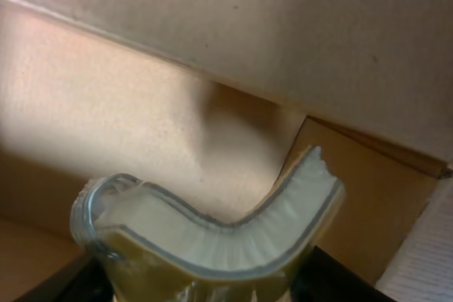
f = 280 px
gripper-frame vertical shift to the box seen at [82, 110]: Up 3 cm
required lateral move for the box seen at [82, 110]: Left
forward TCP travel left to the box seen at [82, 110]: 9 cm
